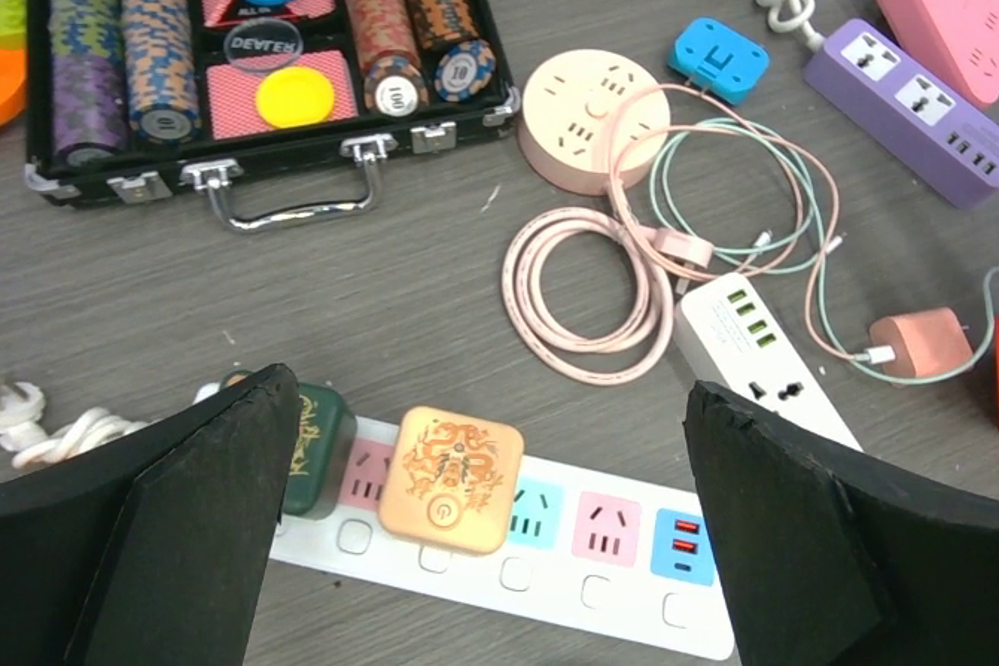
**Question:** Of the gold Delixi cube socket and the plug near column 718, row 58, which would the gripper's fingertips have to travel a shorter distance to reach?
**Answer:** The gold Delixi cube socket.

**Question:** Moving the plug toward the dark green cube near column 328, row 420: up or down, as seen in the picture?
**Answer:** Down.

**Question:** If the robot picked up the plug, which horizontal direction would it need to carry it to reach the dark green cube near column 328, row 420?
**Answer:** Left.

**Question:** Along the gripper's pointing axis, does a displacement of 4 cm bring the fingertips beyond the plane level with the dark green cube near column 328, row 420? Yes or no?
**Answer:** No.

